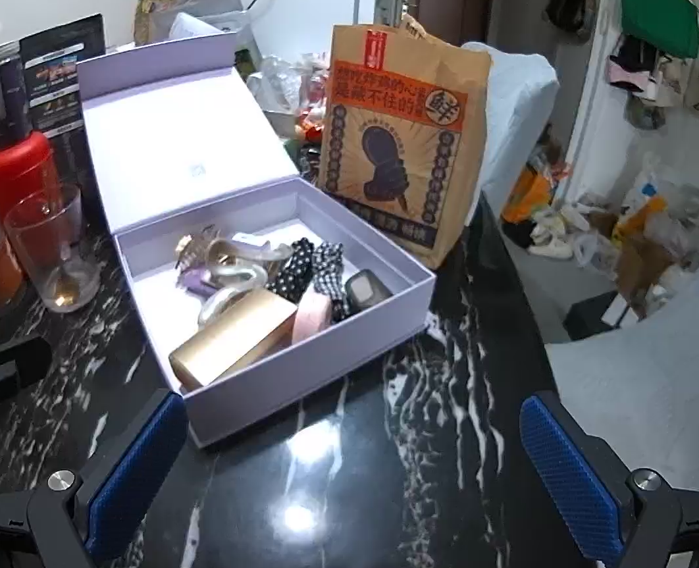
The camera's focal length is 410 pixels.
If you stretched a string from point (563,493) straight to the brown paper bag at (403,153), how long would it be?
A. 12.4 centimeters
B. 34.8 centimeters
C. 58.4 centimeters
D. 20.7 centimeters
Answer:
B
what depth is the brown paper bag at (403,153) at
A. 17.5 centimeters
B. 8.1 centimeters
C. 3.8 centimeters
D. 37.9 centimeters
Answer:
D
Which has the larger depth value, point (563,493) or point (497,210)?
A. point (563,493)
B. point (497,210)
Answer:
B
At what distance from the camera does point (549,58) appear?
A. 338.2 centimeters
B. 205.5 centimeters
Answer:
B
Find the real distance, not the image one, between point (515,441) and point (549,58).
A. 261.7 centimeters
B. 175.3 centimeters
Answer:
A
Of point (515,441) and point (113,518), which has the smaller depth?
A. point (515,441)
B. point (113,518)
Answer:
B
